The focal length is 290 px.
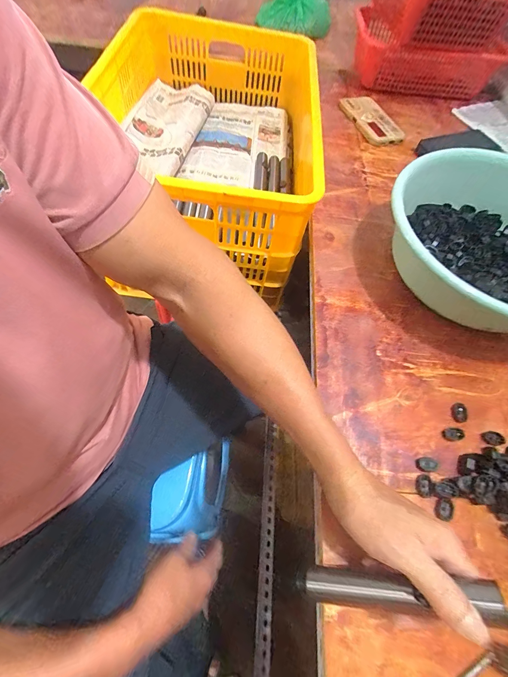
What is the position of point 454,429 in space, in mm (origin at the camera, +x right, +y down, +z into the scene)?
(232, 106, 341)

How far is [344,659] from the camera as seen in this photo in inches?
9.78

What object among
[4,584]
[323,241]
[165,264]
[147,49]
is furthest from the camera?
[147,49]

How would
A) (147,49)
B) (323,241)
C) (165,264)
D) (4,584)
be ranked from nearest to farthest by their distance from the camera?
(165,264), (4,584), (323,241), (147,49)

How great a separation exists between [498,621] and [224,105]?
106.6 centimetres

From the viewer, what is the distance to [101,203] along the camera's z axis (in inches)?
8.03

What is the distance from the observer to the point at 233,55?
29.18 inches

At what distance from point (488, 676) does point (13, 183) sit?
0.512m

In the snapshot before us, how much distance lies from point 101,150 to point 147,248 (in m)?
0.069

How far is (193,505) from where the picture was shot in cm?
54.5

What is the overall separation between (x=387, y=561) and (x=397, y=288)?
339mm

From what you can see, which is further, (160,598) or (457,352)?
(457,352)

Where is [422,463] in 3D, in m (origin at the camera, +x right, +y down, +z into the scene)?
(0.183, 0.137, 0.321)

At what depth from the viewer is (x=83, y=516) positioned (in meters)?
0.366

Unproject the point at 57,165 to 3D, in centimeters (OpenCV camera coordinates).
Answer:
(-12.5, -11.0, 18.7)

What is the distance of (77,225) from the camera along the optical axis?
8.17 inches

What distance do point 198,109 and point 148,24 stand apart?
21.1 centimetres

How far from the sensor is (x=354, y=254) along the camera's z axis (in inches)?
17.83

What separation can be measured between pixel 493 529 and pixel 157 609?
0.367 m

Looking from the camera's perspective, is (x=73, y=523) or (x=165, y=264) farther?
(x=73, y=523)

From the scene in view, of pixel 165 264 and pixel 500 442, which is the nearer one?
pixel 165 264

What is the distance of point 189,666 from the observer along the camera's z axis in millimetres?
467

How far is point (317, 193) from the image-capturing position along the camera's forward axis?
1.441 ft
